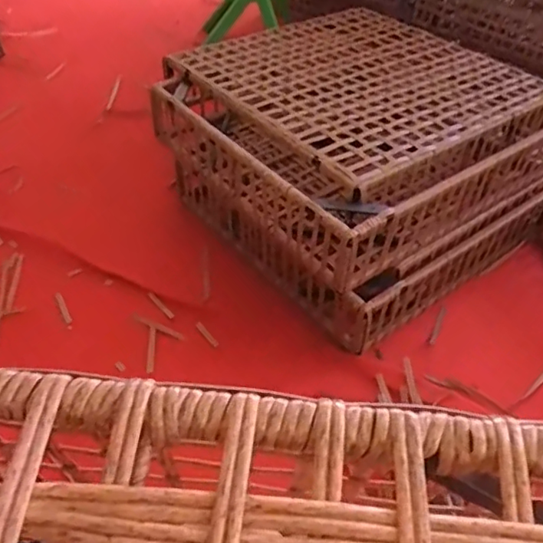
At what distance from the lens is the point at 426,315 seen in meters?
1.126

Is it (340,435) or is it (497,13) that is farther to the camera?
(497,13)

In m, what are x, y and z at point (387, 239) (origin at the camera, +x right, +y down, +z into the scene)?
(0.196, -0.054, 0.944)

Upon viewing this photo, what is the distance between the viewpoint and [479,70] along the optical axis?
4.091 feet

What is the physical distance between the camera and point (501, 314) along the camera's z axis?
3.803ft

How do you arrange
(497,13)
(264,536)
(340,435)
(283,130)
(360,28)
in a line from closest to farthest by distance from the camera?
(264,536) < (340,435) < (283,130) < (360,28) < (497,13)

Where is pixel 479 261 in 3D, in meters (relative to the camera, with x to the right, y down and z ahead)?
(0.440, -0.022, 1.184)

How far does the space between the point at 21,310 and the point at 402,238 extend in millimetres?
736

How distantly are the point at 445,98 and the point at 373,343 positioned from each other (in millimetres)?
526

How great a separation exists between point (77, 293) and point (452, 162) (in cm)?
78.2

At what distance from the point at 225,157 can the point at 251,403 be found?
87.6 cm

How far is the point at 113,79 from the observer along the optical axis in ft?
5.685

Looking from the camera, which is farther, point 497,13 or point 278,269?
point 497,13

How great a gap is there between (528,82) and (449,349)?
60.7 cm

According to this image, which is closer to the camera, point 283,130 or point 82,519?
point 82,519

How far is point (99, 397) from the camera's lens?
0.249m

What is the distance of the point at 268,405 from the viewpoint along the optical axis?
246mm

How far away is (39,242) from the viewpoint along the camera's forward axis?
116.4cm

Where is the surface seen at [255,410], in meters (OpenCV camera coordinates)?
(-0.007, 0.060, 0.243)

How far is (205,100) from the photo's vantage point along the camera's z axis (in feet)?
4.314

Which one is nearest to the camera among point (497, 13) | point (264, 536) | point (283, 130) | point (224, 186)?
point (264, 536)

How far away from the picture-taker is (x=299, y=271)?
114.3cm

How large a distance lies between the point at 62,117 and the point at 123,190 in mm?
255
